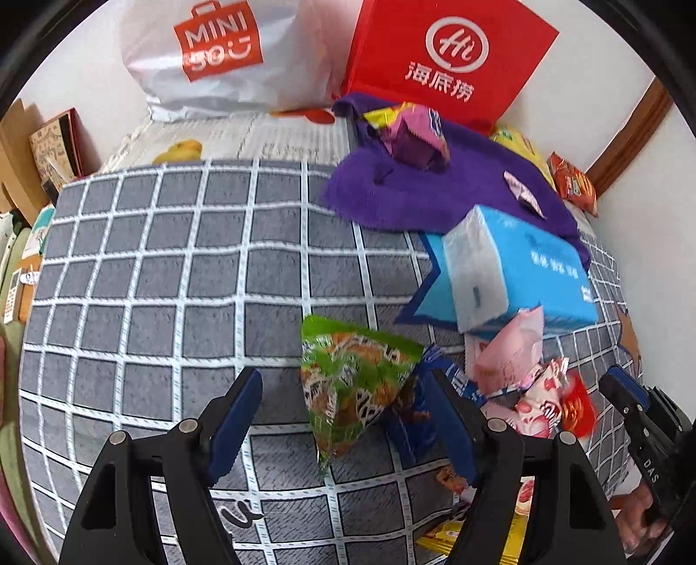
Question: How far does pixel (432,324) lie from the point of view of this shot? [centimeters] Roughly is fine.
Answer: 18

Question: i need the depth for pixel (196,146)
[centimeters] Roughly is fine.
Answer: 21

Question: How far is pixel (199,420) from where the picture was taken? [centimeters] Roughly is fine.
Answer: 7

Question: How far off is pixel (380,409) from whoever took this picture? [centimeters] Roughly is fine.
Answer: 12

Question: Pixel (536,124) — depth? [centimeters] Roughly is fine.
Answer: 36

